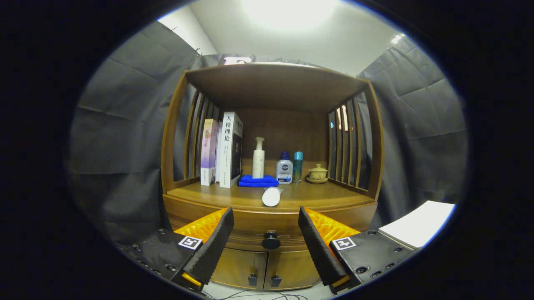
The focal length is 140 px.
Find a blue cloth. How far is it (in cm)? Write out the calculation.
Position in the image: (268, 181)
Edge pixels: (240, 180), (277, 181)
Span in the image = sqrt((277 - 240)**2 + (181 - 180)**2) = 37 px
True span ~ 12.6 cm
Depth = focal length * true span / span in the image = 140 * 12.6 / 37 = 47.7 cm
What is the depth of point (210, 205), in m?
0.25
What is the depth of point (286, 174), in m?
0.50
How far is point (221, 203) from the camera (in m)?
0.26
